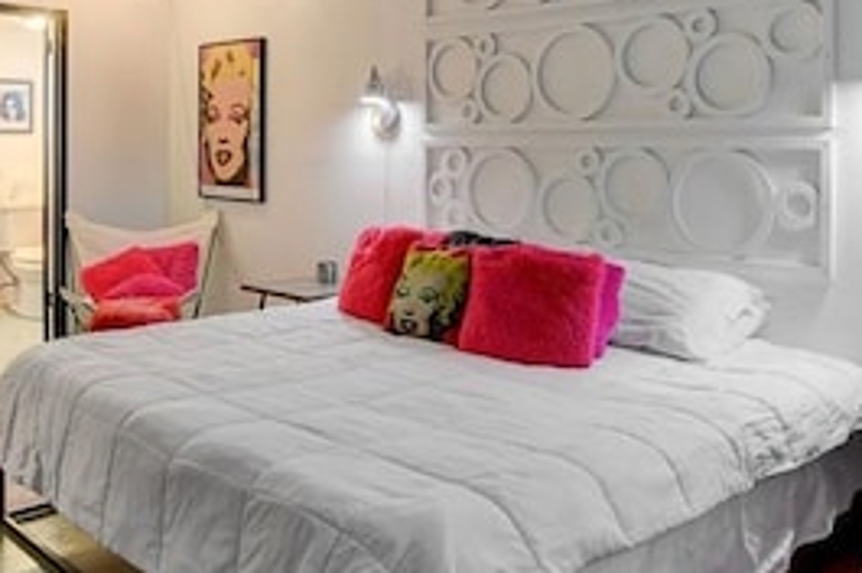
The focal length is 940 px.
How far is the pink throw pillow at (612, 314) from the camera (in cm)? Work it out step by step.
Edge pixels: (607, 260), (599, 357)
True span: about 33.3 cm
Span in the image = sqrt((607 - 599)^2 + (357 - 260)^2) = 97 px
Depth = focal length * true span / span in the image = 940 * 33.3 / 97 = 322.7 cm
